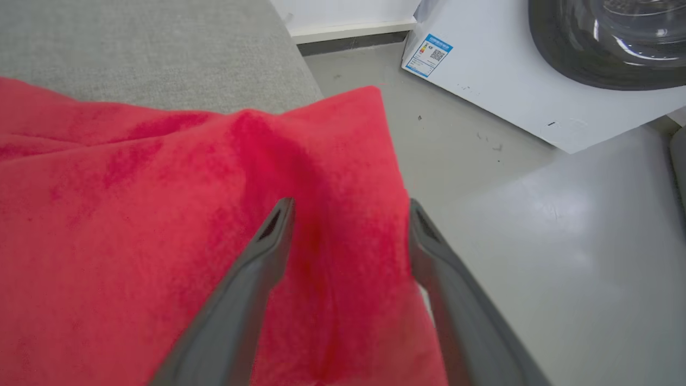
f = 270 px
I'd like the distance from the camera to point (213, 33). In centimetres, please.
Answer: Point (213, 33) has a depth from the camera of 17.7 cm.
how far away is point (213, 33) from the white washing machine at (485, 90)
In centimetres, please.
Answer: As the crow flies, the white washing machine at (485, 90) to point (213, 33) is 80.3 cm.
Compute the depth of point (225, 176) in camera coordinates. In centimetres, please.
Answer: From the lens, point (225, 176) is about 13.3 cm away.
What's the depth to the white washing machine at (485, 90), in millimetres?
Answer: Measured from the camera, the white washing machine at (485, 90) is 768 mm away.
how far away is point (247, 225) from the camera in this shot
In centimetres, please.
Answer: The range from the camera to point (247, 225) is 12.8 cm.
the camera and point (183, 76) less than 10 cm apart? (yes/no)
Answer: No
